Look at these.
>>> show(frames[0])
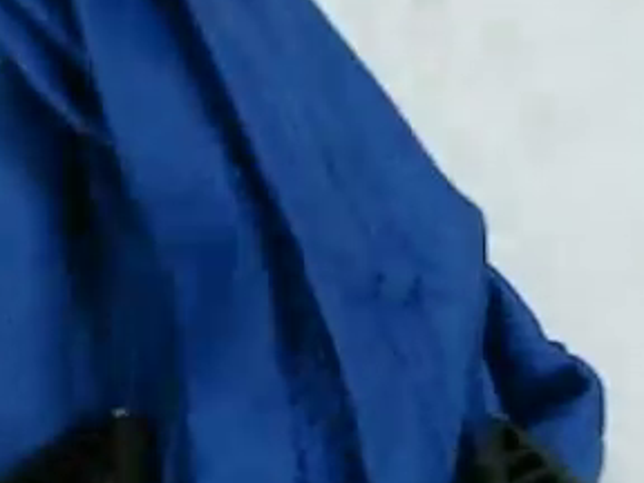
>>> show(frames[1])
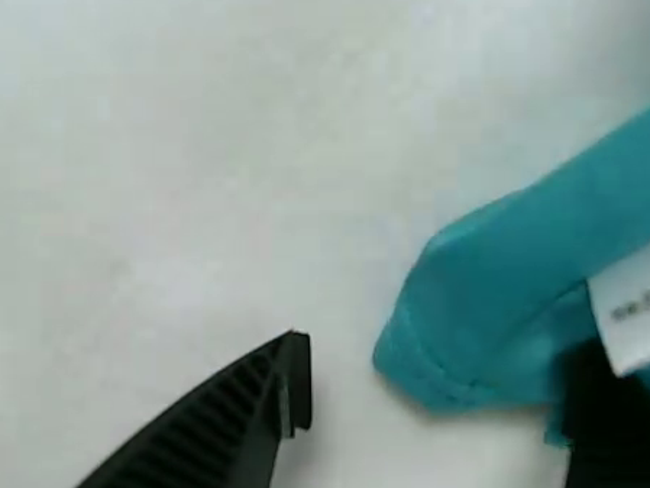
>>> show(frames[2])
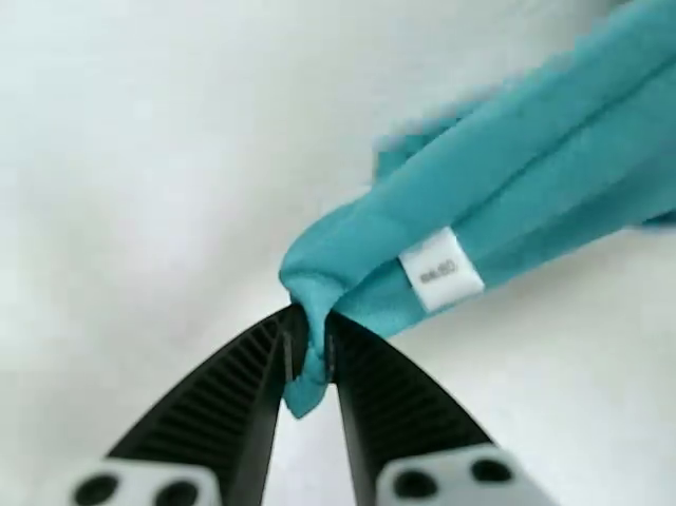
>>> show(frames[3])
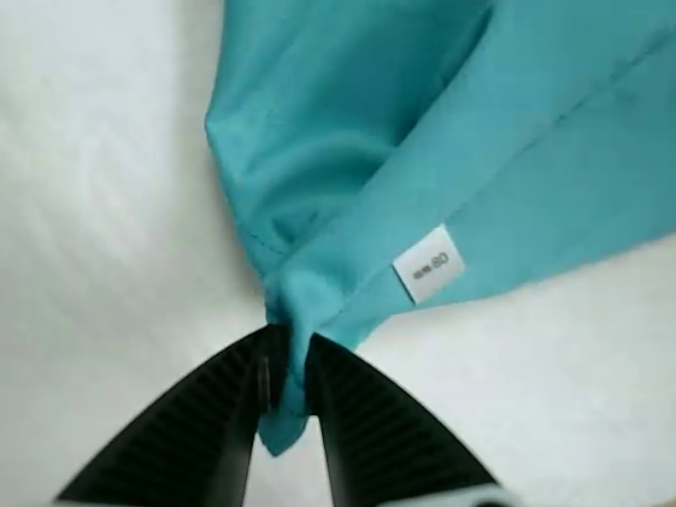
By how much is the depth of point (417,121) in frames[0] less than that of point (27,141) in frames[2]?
3.5 inches
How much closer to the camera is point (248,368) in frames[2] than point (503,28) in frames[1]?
0.8 inches
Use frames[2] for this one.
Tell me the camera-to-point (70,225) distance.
8.7 inches
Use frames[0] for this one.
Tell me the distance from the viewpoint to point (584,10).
4.8 inches
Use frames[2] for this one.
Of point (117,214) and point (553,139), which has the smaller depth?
point (553,139)
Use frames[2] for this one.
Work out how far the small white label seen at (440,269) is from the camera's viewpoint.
5.8 inches
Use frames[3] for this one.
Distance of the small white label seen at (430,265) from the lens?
5.9 inches
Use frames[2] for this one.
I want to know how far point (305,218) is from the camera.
8.1 inches
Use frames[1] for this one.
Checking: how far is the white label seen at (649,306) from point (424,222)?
1.8 inches
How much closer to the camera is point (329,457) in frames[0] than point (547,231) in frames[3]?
1.5 inches
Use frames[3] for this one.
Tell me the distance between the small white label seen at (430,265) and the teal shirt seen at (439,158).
1.2 inches
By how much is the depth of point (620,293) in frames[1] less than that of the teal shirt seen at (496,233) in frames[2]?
1.6 inches
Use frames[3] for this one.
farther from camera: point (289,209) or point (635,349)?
point (635,349)
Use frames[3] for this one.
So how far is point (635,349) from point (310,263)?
4.0 inches
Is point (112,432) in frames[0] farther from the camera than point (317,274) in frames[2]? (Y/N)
N
